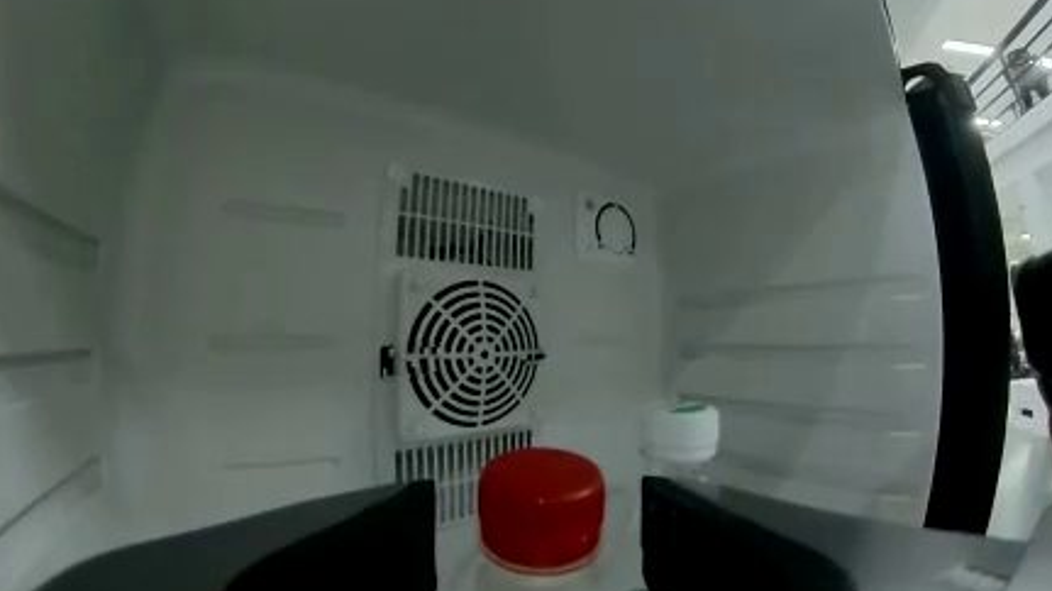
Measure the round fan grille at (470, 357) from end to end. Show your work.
Real size ~ 8.0 cm
Opposite edges: (439, 419), (505, 288)
Size in the image = sqrt((505 - 439)**2 + (419 - 288)**2) = 147 px
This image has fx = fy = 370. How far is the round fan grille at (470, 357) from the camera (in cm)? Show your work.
Distance = focal length * real size / size in the image = 370 * 8.0 / 147 = 20.1 cm
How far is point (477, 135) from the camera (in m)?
0.205
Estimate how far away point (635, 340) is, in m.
0.285
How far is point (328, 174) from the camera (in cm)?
15.9
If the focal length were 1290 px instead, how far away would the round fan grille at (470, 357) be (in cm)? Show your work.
Distance = focal length * real size / size in the image = 1290 * 8.0 / 147 = 70.2 cm
